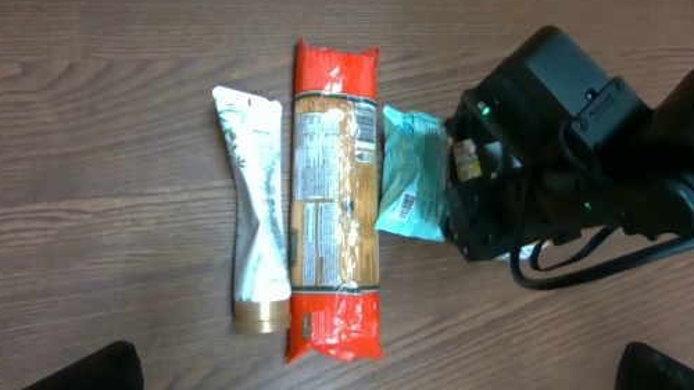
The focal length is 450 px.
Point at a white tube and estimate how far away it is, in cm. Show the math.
Position in the image: (250, 115)
Edges: (246, 93), (268, 331)
Size in pixels = √((268 − 246)² + (331 − 93)²) = 239 px
Physical size ≈ 21.1 cm
Depth = focal length × physical size ÷ size in pixels = 450 × 21.1 ÷ 239 = 39.7 cm
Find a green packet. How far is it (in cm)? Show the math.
Position in the image: (414, 176)
Edges: (409, 236), (417, 113)
Size in pixels = √((417 − 409)² + (236 − 113)²) = 123 px
Physical size ≈ 12.2 cm
Depth = focal length × physical size ÷ size in pixels = 450 × 12.2 ÷ 123 = 44.6 cm
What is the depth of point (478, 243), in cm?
35.1
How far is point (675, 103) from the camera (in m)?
0.22
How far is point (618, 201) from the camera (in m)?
0.24
